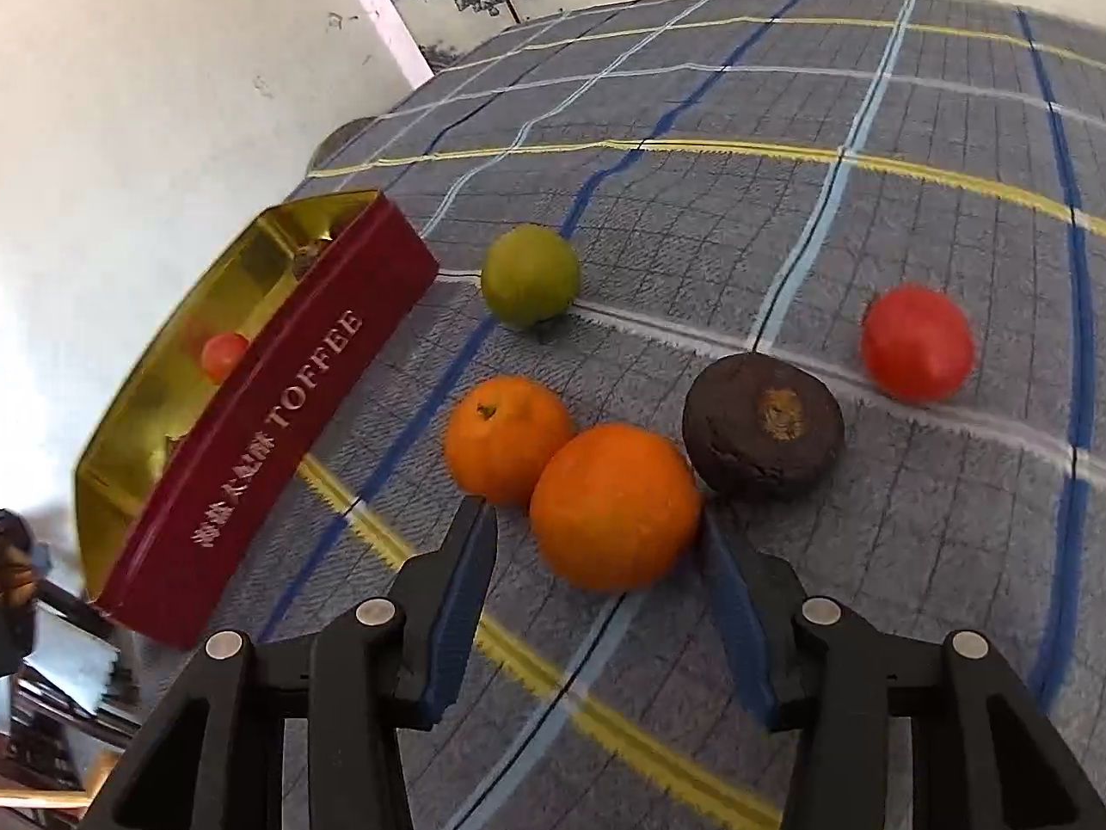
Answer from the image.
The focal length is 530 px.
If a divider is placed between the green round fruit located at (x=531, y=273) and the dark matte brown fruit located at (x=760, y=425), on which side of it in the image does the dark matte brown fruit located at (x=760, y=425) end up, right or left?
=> Right.
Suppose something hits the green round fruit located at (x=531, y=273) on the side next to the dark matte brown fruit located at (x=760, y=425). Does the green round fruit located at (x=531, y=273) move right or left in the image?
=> Left.
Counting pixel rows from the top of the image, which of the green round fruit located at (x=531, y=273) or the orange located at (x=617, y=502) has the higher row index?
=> The orange.
